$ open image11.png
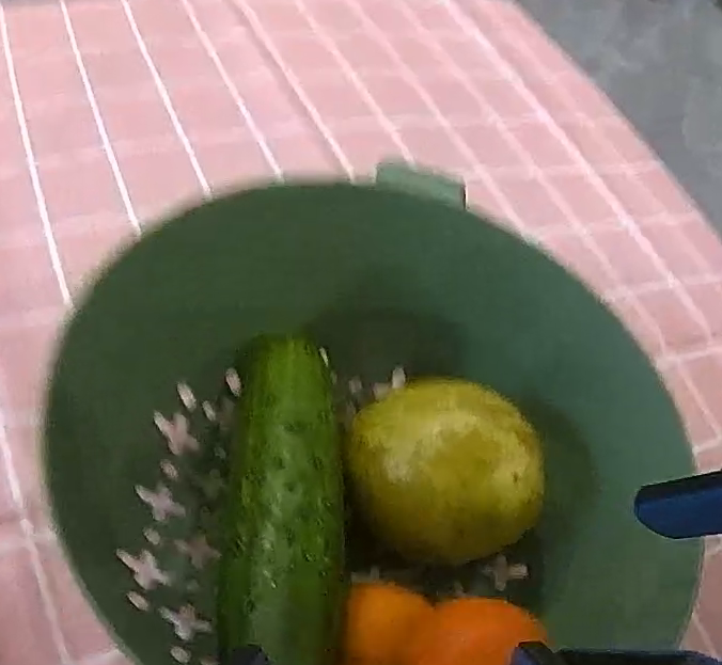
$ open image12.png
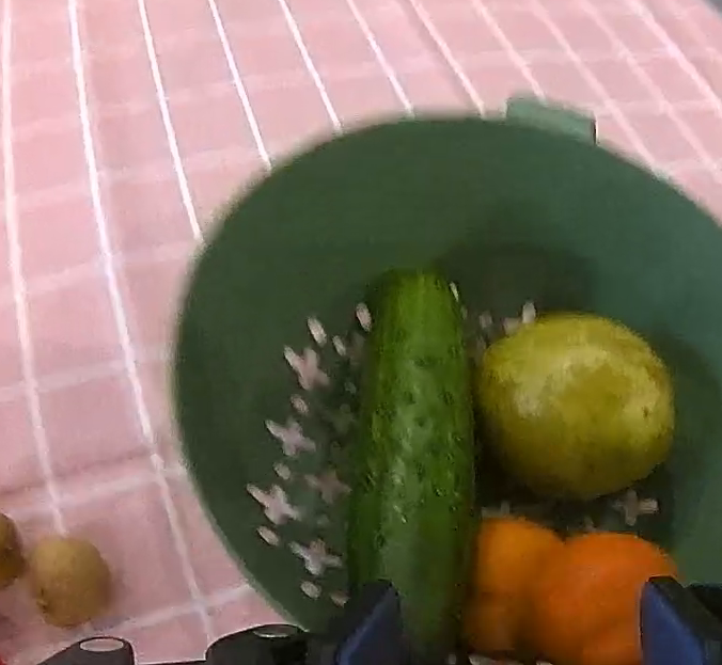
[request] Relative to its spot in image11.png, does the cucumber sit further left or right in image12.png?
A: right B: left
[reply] A
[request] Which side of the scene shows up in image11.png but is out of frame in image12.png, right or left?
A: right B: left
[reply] A
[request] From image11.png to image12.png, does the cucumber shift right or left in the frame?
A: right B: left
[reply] A
